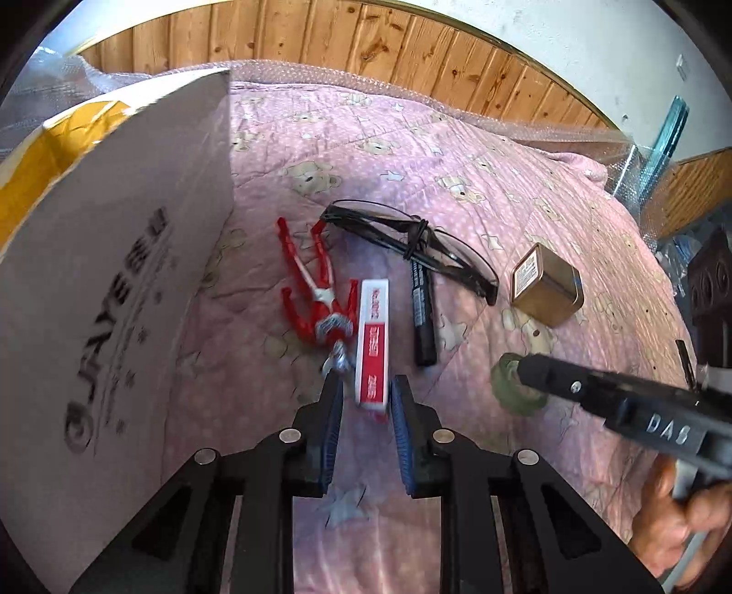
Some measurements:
Q1. Check which of pixel 427,255 and pixel 544,218 is farther from the camera.
A1. pixel 544,218

Q2. quick check: pixel 422,485 or pixel 447,392 closer to cam?
A2. pixel 422,485

Q3. Tell me the distance from the viewpoint to pixel 163,398.
A3. 11.5 centimetres

Q4. Is pixel 457,276 farther from the camera than pixel 341,127?
A4. no

